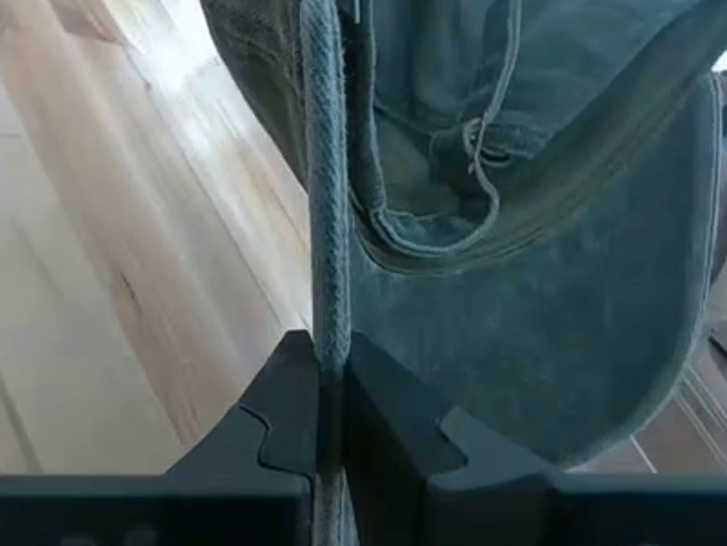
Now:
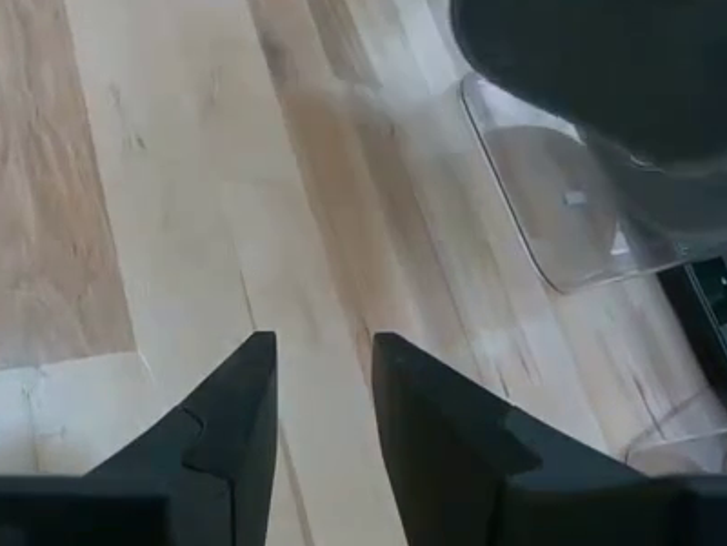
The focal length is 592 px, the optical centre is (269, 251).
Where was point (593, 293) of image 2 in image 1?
hidden
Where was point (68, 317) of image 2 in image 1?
out of view
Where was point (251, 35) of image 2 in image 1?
out of view
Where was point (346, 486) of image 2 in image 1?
[106, 453]
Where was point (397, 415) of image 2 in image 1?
on the gripper
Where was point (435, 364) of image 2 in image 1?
on the gripper
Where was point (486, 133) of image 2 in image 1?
hidden
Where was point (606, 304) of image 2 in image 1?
hidden
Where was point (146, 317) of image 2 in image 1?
out of view
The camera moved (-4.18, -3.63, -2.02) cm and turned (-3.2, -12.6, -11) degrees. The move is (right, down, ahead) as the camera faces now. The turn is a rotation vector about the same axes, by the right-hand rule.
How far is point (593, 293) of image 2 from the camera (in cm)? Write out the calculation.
Match in image 1: hidden, so can't triangulate
Estimated depth ~ 38.7 cm
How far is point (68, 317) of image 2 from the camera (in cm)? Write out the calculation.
Match in image 1: out of view, so can't triangulate
Estimated depth ~ 15.2 cm
